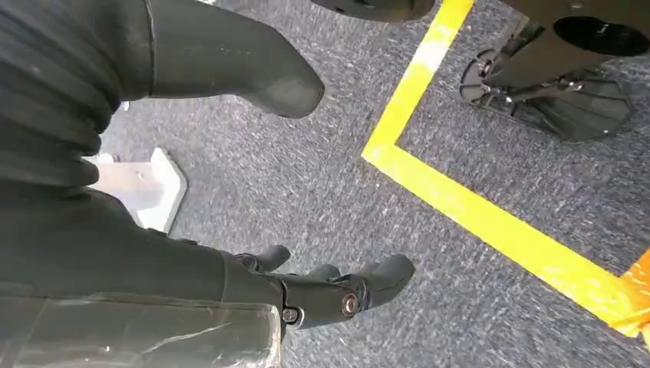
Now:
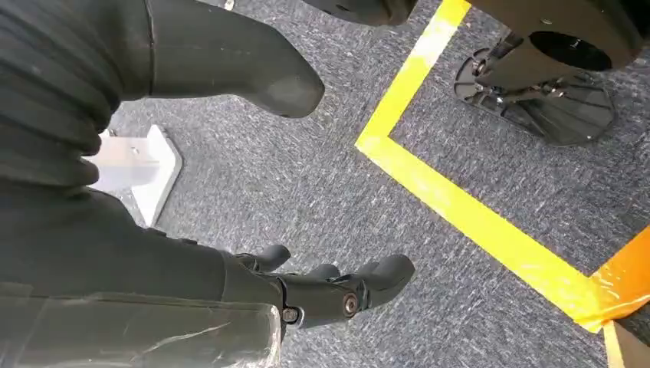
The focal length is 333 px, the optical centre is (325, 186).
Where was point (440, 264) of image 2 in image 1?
[459, 272]
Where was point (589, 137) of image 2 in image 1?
[606, 132]
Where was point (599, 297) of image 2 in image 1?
[632, 298]
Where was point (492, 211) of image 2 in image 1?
[509, 214]
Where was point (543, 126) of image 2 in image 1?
[556, 124]
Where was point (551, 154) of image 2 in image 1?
[567, 151]
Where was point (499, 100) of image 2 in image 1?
[508, 99]
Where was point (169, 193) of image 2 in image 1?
[175, 215]
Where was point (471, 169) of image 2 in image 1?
[483, 172]
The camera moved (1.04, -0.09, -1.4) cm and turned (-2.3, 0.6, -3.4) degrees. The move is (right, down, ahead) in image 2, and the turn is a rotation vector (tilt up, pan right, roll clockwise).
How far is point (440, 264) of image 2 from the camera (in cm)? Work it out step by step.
In image 1: (459, 272)
Lens distortion: small
With the camera's turn undone = (459, 272) rotated by (2.3, -0.6, 3.4) degrees = (449, 265)
Disparity in x = 449 - 440 = 9 px, too small to triangulate
Depth by eye ~ 59.6 cm
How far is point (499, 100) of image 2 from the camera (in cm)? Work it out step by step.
In image 1: (508, 99)
Lens distortion: small
With the camera's turn undone = (508, 99) rotated by (2.3, -0.6, 3.4) degrees = (511, 96)
Disparity in x = 511 - 499 = 12 px
Pixels from centre = 511 - 325 = 186 px
Depth = (focal length * move right - pixels from centre * move ahead) / disparity = (333 * 1.04 - 186 * (-1.4)) / 12 = (346.32 - (-260.4)) / 12 = 606.72 / 12 = 50.6 cm
